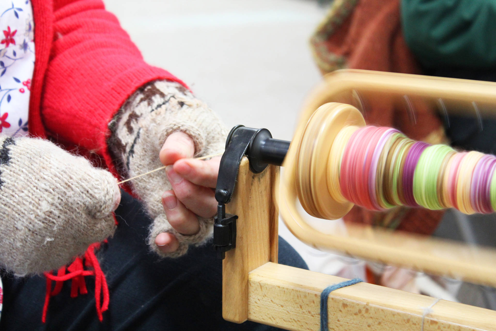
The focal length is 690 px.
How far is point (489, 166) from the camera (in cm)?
49.2
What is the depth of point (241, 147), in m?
0.53
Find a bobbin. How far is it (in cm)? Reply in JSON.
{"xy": [319, 152], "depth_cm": 50.4}
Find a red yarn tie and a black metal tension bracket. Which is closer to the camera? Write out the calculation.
Red yarn tie: at (80, 281), depth ≈ 60.6 cm
Black metal tension bracket: at (228, 175), depth ≈ 52.7 cm
Depths: 52.7 < 60.6
Answer: black metal tension bracket
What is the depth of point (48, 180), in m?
0.53
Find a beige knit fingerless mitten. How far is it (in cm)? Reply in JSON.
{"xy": [150, 140], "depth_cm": 61.3}
